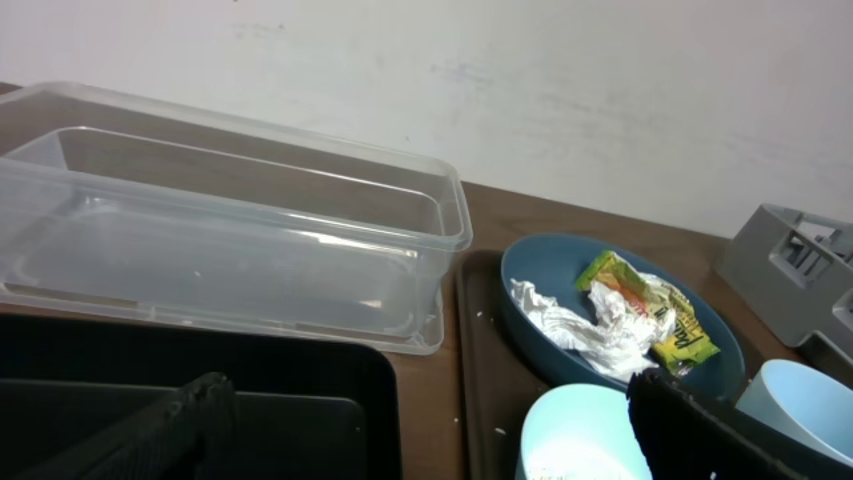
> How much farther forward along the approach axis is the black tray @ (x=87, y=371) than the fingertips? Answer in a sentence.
The black tray @ (x=87, y=371) lies ahead of the gripper tips, along the gripper axis, by 0.115 meters.
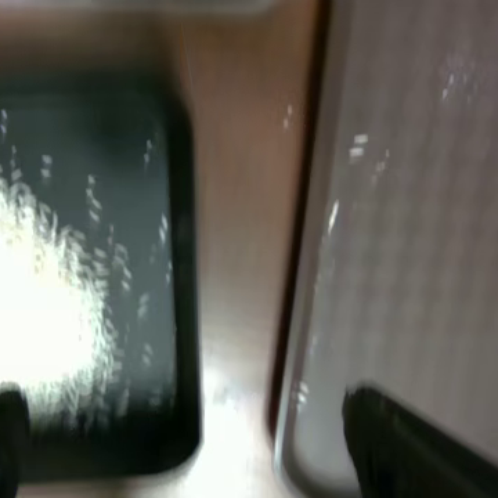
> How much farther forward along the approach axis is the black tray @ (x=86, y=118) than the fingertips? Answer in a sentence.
The black tray @ (x=86, y=118) lies ahead of the gripper tips, along the gripper axis, by 0.146 meters.
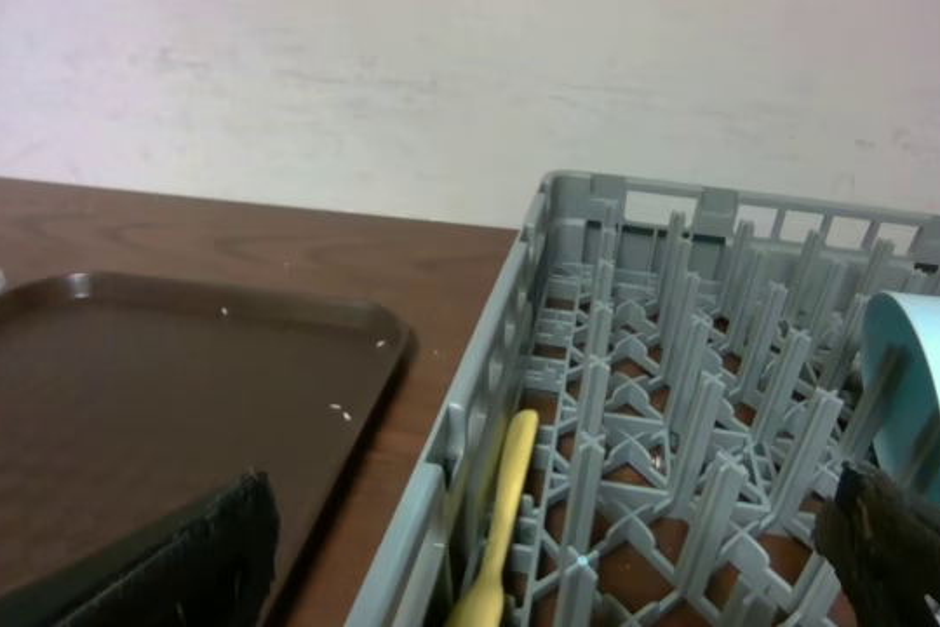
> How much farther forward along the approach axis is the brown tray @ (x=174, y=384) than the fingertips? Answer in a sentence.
The brown tray @ (x=174, y=384) lies ahead of the gripper tips, along the gripper axis, by 0.232 meters.
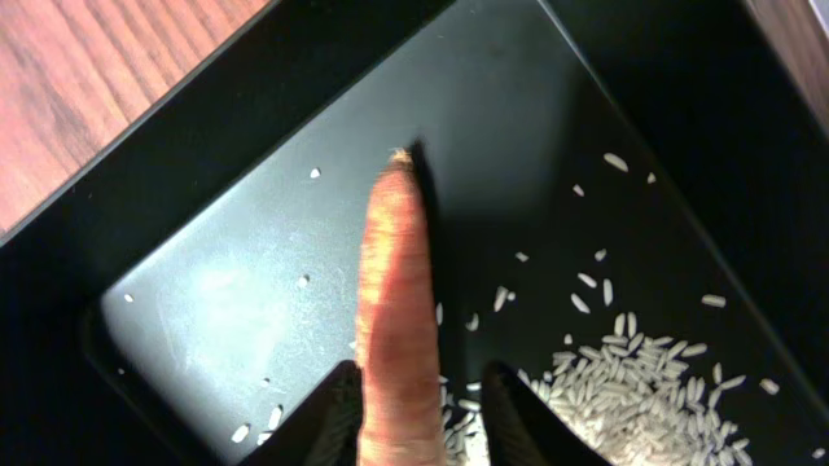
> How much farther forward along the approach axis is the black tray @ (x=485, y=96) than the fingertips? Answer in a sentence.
The black tray @ (x=485, y=96) lies ahead of the gripper tips, along the gripper axis, by 0.051 meters.
